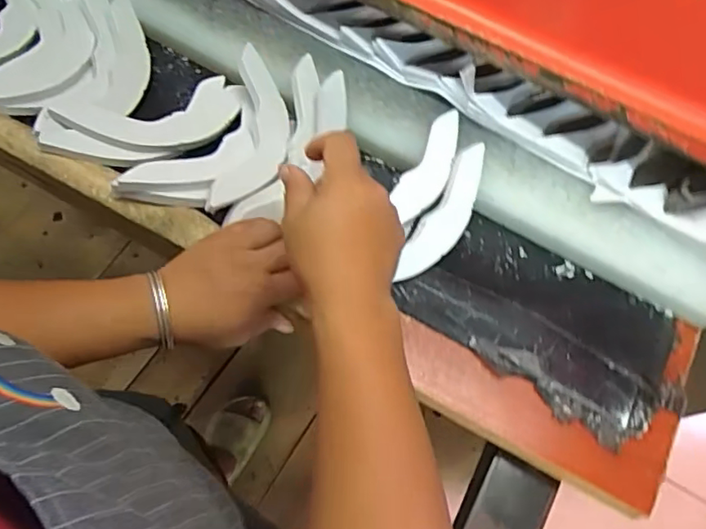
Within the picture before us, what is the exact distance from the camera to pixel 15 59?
1.884 ft

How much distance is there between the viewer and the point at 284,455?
132.6 cm

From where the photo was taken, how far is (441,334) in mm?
523

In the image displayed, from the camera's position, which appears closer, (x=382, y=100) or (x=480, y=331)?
(x=480, y=331)

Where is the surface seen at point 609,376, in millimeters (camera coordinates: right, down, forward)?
(225, 98, 511)

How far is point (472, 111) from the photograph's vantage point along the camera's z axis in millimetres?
567

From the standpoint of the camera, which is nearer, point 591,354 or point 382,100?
point 591,354

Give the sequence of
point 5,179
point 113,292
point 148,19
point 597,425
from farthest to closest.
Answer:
point 5,179 > point 148,19 > point 597,425 > point 113,292

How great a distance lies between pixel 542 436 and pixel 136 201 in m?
0.40

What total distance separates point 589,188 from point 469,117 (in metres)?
0.14

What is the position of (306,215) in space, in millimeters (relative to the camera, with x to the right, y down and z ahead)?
(-30, -32, 379)

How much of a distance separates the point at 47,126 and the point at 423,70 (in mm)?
355

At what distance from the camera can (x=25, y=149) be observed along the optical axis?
518 millimetres

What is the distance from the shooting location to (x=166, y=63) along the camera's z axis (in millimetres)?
626

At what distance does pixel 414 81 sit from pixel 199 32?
229 millimetres

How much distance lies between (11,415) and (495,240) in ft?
1.47

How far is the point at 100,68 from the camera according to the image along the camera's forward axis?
1.906 ft

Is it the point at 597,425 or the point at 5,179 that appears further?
the point at 5,179

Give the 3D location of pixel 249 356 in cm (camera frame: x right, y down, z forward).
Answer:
(-23.8, 21.2, 134.3)

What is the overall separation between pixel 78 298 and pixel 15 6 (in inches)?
15.40

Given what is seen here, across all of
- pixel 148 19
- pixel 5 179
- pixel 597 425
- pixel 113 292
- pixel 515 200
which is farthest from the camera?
pixel 5 179

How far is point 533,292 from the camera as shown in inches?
21.74

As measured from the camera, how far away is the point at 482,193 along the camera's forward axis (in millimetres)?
556
